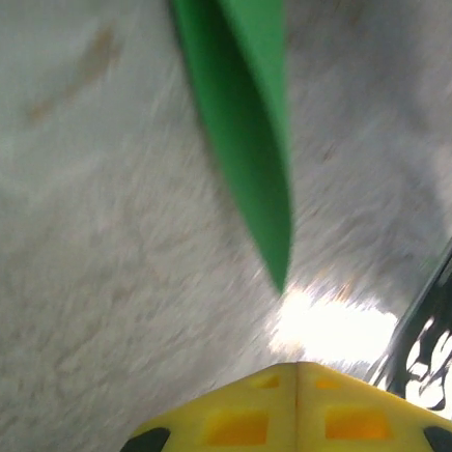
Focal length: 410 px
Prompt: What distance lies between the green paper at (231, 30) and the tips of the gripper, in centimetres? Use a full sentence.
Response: The separation between the fingertips and the green paper at (231, 30) measures 8.0 cm.

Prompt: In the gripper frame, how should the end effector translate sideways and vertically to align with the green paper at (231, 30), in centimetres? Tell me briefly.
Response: Shift 1.4 cm to the left and 7.3 cm up.

